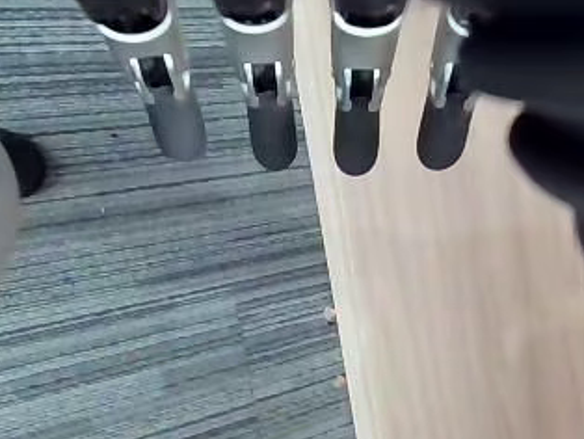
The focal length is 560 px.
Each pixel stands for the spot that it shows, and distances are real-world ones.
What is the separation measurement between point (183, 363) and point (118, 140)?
0.240m

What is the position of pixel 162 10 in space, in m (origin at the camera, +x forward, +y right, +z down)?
(0.120, -0.025, -0.042)

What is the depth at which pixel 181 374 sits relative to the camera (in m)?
0.606

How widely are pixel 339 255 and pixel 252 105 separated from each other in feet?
1.610

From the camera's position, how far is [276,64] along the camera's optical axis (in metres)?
0.143

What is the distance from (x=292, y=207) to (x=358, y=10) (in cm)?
53.1

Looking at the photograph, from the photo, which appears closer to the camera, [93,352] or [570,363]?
[93,352]

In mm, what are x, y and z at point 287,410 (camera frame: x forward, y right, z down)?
(645, -5, 221)

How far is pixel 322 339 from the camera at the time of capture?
665 mm

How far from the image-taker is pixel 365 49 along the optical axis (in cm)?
14.2

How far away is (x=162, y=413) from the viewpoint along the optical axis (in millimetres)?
597

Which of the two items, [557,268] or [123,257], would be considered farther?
[557,268]

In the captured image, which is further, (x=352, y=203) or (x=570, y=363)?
(x=570, y=363)

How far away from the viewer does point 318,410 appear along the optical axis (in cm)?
65.8

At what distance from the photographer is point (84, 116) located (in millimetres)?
589

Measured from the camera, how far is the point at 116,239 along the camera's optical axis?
0.592m

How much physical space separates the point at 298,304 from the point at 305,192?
0.131 m

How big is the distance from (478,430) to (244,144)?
1.433ft

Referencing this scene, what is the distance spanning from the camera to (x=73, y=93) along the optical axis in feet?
1.924

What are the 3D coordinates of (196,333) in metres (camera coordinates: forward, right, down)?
(0.614, -0.102, 0.124)
